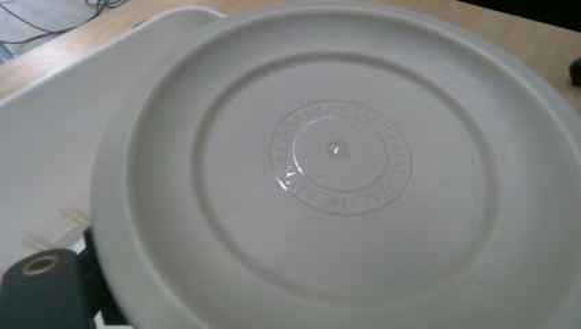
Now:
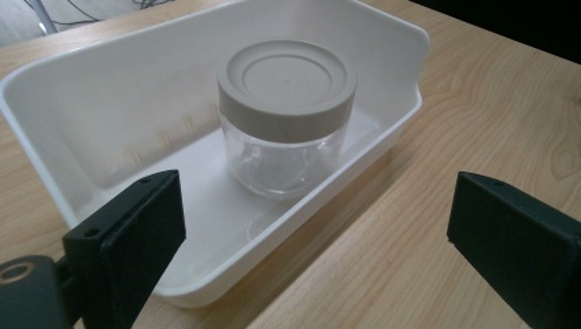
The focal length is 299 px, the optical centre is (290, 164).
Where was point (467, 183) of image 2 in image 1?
on the gripper
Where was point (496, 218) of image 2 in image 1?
on the gripper
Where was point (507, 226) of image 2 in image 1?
on the gripper
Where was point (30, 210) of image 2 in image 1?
out of view
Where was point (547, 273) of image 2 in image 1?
on the gripper
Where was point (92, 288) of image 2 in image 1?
on the gripper
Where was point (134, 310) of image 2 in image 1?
on the gripper
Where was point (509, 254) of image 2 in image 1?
on the gripper
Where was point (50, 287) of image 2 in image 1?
on the gripper
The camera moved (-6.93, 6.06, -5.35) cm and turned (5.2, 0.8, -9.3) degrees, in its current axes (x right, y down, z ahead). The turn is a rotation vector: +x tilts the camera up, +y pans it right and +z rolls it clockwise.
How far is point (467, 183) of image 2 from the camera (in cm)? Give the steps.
Same point in image 1: it moves with the camera, so can't triangulate
Depth: about 8.6 cm
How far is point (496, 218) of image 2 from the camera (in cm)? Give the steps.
Same point in image 1: it moves with the camera, so can't triangulate
Depth: about 7.6 cm
